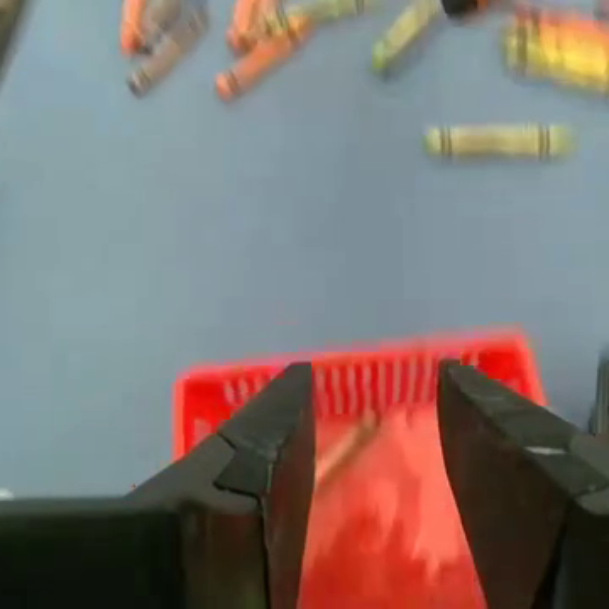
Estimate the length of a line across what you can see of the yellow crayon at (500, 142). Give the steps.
Actual span ≈ 9.2 cm
Edges: (425, 142), (570, 142)
Span in pixels = 570 - 425 = 145 px
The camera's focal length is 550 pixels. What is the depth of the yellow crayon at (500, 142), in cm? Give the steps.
Depth = focal length * actual span / span in pixels = 550 * 9.2 / 145 = 34.9 cm
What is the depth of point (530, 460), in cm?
6.8
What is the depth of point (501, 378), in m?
0.243
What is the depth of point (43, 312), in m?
0.321
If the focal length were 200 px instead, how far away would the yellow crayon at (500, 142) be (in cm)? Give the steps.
Depth = focal length * actual span / span in pixels = 200 * 9.2 / 145 = 12.7 cm
